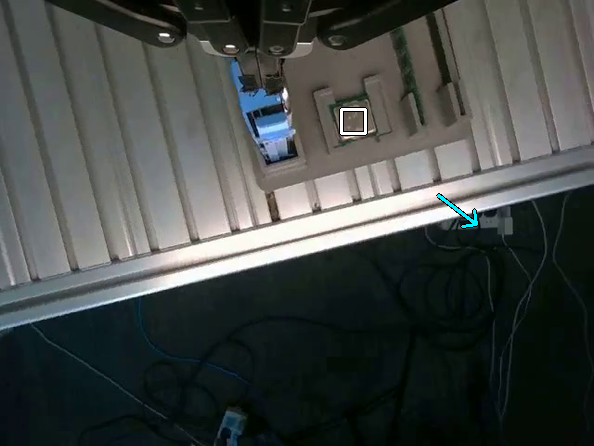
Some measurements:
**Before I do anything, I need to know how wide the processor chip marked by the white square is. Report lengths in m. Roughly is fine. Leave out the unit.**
0.03

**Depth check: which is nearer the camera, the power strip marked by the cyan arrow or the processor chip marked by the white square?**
processor chip

